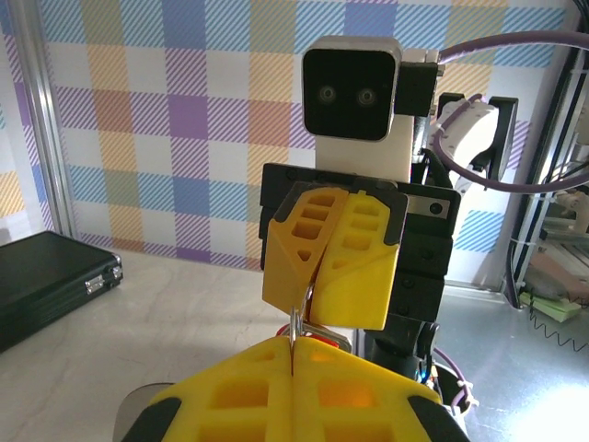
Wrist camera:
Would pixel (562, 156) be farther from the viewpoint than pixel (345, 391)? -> Yes
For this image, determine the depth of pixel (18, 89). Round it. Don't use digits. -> Seventy-six centimetres
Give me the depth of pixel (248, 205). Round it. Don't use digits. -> Eighty-one centimetres
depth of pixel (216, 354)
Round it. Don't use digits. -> Fifty-three centimetres
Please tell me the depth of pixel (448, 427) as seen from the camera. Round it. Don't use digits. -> Six centimetres
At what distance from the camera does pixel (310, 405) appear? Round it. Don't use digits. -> Six centimetres
